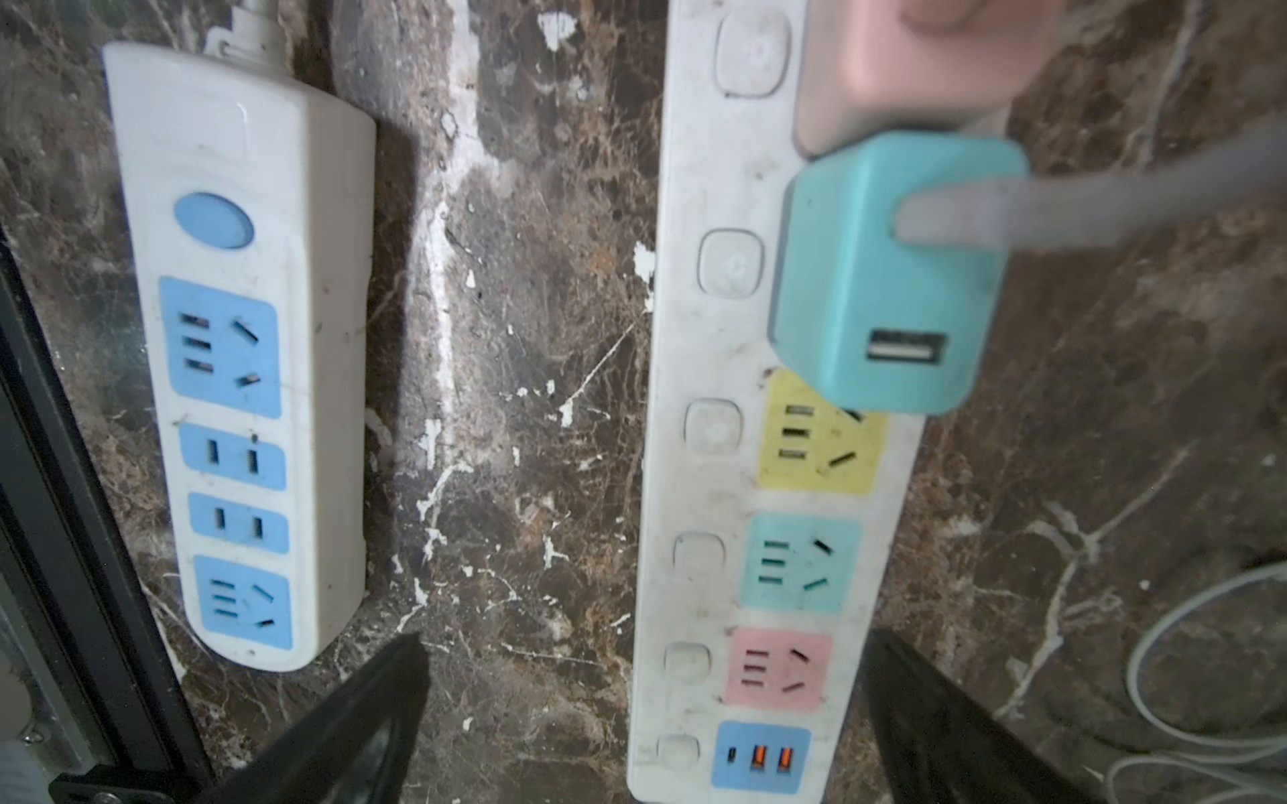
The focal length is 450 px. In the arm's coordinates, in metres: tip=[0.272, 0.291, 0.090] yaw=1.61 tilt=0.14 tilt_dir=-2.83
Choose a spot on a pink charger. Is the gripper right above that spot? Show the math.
Pink charger: at (891, 71)
Spot straight below the gripper: (643, 516)
Error right in the image ≈ 0.034 m
Error up in the image ≈ 0.098 m
Image right, in the arm's axes = (cos(yaw), sin(yaw)) = (cos(1.61), sin(1.61)) = (-0.039, 0.999)
Image up, in the arm's axes = (-sin(yaw), cos(yaw)) = (-0.999, -0.039)
Move = error right × image right + error up × image up = 0.034 × (-0.039, 0.999) + 0.098 × (-0.999, -0.039) = (-0.099, 0.030) m
Goal = tip + move = (0.272, 0.291) + (-0.099, 0.030) = (0.173, 0.321) m
Length of the move = √((-0.099)² + 0.030²) = 0.103 m
Lined up (within 0.02 m)? 0.103 ≥ 0.02, so no
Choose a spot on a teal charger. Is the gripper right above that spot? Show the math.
Teal charger: at (882, 308)
Spot straight below the gripper: (643, 516)
Error right in the image ≈ 0.039 m
Error up in the image ≈ 0.069 m
Image right, in the arm's axes = (cos(yaw), sin(yaw)) = (cos(1.61), sin(1.61)) = (-0.039, 0.999)
Image up, in the arm's axes = (-sin(yaw), cos(yaw)) = (-0.999, -0.039)
Move = error right × image right + error up × image up = 0.039 × (-0.039, 0.999) + 0.069 × (-0.999, -0.039) = (-0.070, 0.036) m
Goal = tip + move = (0.272, 0.291) + (-0.070, 0.036) = (0.202, 0.327) m
Length of the move = √((-0.070)² + 0.036²) = 0.079 m
Lined up (within 0.02 m)? 0.079 ≥ 0.02, so no
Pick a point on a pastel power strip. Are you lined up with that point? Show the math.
Pastel power strip: at (248, 157)
Spot straight below the gripper: (643, 516)
Error right in the image ≈ -0.099 m
Error up in the image ≈ 0.095 m
Image right, in the arm's axes = (cos(yaw), sin(yaw)) = (cos(1.61), sin(1.61)) = (-0.039, 0.999)
Image up, in the arm's axes = (-sin(yaw), cos(yaw)) = (-0.999, -0.039)
Move = error right × image right + error up × image up = -0.099 × (-0.039, 0.999) + 0.095 × (-0.999, -0.039) = (-0.091, -0.103) m
Goal = tip + move = (0.272, 0.291) + (-0.091, -0.103) = (0.181, 0.188) m
Length of the move = √((-0.091)² + (-0.103)²) = 0.137 m
Lined up (within 0.02 m)? 0.137 ≥ 0.02, so no
